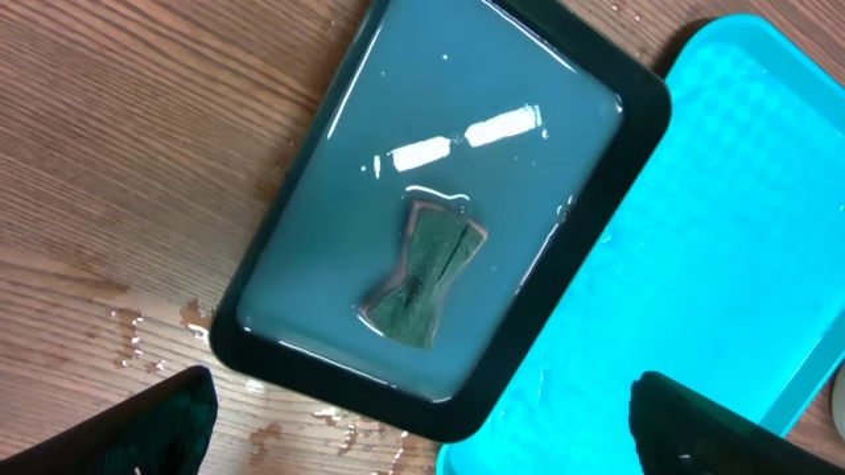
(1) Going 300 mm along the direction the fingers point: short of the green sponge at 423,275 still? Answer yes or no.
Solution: no
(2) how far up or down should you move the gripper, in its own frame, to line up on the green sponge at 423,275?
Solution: down: 67 mm
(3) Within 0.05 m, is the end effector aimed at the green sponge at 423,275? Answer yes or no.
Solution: no
